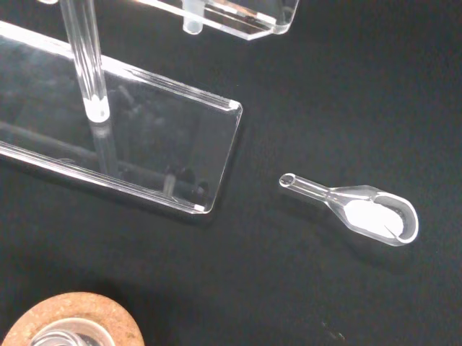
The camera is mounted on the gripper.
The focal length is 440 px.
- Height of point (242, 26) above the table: 17.8 centimeters
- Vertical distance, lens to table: 29.9 centimeters
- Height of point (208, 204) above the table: 0.0 centimeters
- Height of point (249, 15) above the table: 18.1 centimeters
